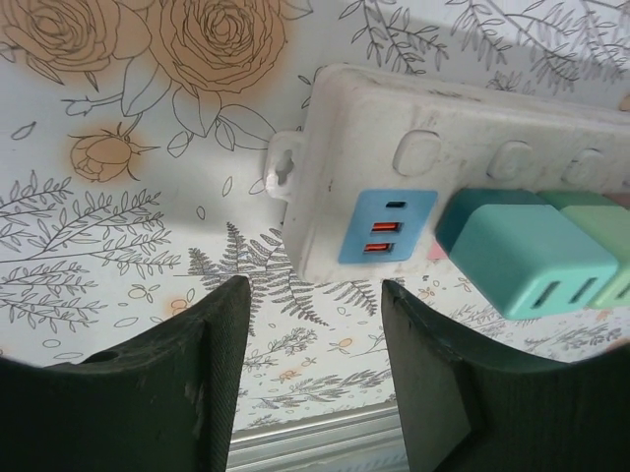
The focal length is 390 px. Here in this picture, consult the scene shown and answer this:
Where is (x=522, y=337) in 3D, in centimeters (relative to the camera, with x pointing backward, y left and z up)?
(-32.3, -17.8, -8.5)

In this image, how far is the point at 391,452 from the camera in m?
0.40

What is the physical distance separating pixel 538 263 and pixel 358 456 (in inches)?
13.13

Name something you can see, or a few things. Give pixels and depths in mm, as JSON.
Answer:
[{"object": "teal plug", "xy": [527, 258], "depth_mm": 123}, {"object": "blue USB panel", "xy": [387, 226], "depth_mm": 148}]

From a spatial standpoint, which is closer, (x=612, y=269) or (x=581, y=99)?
(x=612, y=269)

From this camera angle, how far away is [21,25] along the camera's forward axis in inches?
3.95

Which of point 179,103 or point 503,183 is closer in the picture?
point 179,103

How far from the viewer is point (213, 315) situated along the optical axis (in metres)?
0.10

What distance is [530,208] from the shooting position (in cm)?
14.4

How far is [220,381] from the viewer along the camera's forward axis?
0.342 feet

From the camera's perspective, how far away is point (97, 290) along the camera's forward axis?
0.16 meters

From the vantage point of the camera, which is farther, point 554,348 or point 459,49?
point 554,348

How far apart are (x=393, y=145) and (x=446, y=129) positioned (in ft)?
0.06

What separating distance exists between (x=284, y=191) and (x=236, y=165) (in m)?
0.02

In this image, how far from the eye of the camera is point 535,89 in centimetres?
16.6

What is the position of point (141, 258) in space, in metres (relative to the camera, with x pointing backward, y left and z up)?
(-0.157, 0.069, -0.009)

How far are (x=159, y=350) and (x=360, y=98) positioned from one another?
0.285ft

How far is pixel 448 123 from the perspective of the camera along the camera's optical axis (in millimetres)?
127
